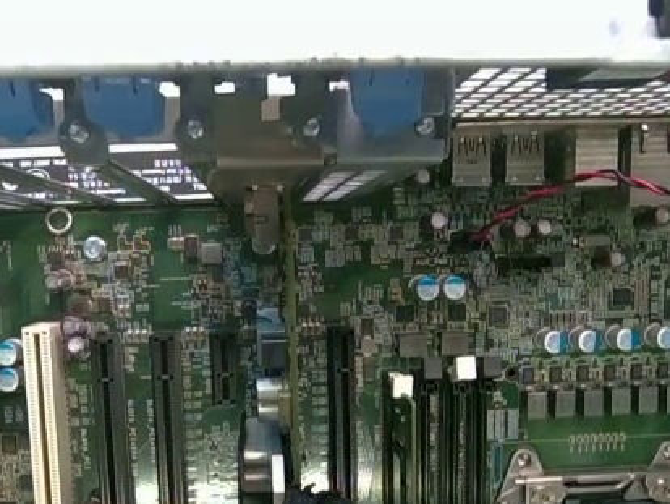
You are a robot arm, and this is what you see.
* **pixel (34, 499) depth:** 21.1 centimetres
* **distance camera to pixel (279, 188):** 15.3 centimetres
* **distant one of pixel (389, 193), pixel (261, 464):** pixel (389, 193)
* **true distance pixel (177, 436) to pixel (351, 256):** 8.8 centimetres
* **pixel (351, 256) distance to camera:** 22.6 centimetres
